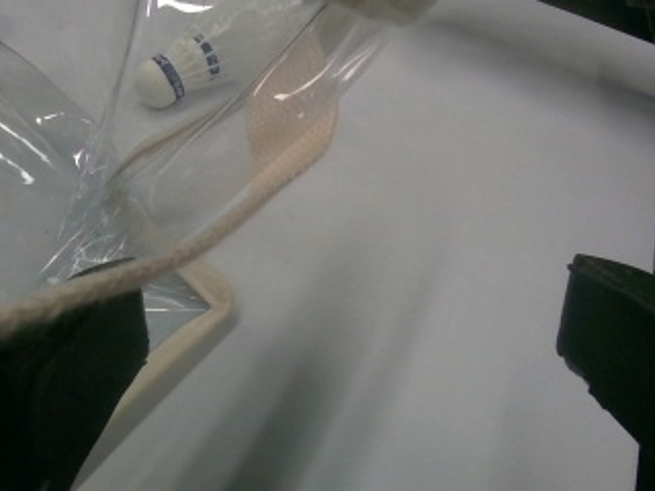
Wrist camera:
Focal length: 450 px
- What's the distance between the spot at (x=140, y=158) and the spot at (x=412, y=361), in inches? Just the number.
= 6.5
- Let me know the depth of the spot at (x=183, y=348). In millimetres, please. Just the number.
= 153
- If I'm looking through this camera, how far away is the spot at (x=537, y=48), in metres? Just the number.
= 0.419
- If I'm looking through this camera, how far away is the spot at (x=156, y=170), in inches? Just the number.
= 8.7
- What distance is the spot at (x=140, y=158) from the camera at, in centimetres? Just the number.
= 22.4
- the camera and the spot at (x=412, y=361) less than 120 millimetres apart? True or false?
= False.
